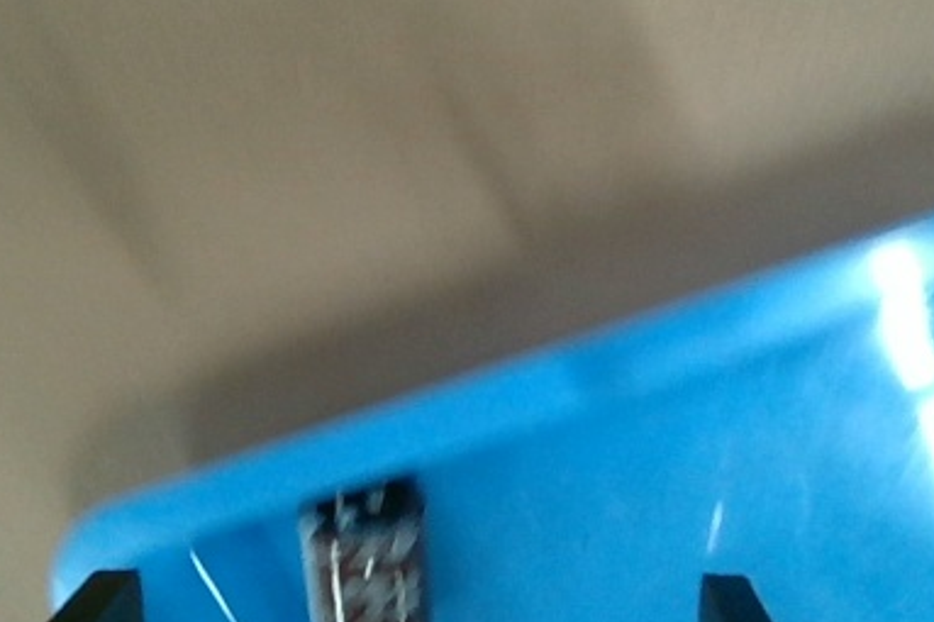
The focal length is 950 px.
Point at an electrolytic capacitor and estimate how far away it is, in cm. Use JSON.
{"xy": [362, 537], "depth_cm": 21.5}
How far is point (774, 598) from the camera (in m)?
0.23
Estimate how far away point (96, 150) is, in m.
0.22
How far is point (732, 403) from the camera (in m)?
0.21
